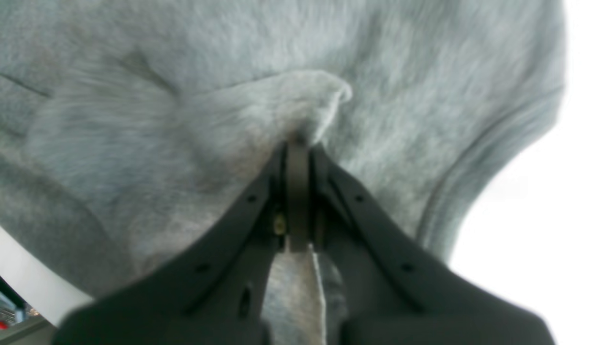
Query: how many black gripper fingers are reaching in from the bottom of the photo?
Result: two fingers
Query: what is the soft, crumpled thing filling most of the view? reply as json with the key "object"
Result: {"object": "grey fabric"}
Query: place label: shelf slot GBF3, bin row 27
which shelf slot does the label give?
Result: slot GBF3
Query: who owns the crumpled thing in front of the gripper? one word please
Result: unknown
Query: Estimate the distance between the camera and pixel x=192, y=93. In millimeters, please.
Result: 137
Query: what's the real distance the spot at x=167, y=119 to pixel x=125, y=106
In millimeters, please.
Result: 23
